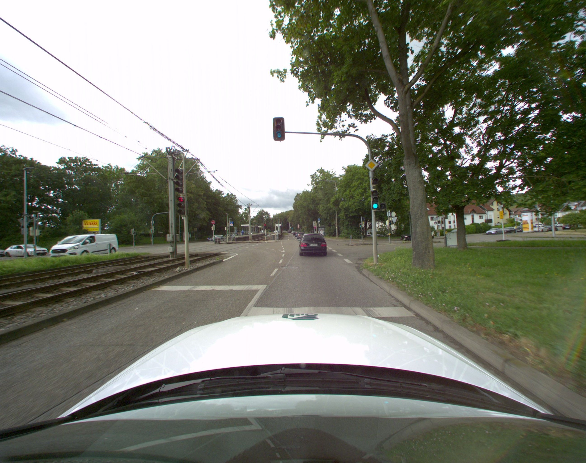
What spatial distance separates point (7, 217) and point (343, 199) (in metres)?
53.0

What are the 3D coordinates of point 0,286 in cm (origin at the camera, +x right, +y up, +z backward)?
(-1062, -195, -818)

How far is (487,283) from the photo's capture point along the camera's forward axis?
187 inches

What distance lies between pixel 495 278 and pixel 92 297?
9.87 meters

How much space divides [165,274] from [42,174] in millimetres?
48694

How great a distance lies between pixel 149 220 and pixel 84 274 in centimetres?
4355

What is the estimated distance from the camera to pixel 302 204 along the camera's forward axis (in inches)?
2282

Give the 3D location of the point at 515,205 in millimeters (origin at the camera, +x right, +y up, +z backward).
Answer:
(8691, 988, -8378)

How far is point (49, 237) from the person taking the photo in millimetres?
39665

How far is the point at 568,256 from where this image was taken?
311 inches

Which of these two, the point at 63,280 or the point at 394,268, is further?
the point at 63,280

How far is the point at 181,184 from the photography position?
30.9ft

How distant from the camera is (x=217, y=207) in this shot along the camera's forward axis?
224 ft

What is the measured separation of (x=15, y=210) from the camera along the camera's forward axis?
35.4 meters

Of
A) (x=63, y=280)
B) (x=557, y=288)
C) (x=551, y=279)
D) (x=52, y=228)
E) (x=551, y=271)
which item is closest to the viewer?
(x=557, y=288)

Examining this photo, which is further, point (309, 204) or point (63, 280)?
point (309, 204)

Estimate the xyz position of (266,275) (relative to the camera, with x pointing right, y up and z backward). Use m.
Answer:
(-0.97, -1.56, -8.05)

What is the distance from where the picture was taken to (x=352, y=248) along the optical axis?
64.1 feet

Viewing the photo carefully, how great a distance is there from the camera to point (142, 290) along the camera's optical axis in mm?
6071

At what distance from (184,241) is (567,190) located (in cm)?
1478

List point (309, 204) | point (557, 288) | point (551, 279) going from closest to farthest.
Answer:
point (557, 288) < point (551, 279) < point (309, 204)

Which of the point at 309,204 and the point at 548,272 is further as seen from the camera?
the point at 309,204

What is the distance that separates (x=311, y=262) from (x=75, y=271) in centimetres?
1163
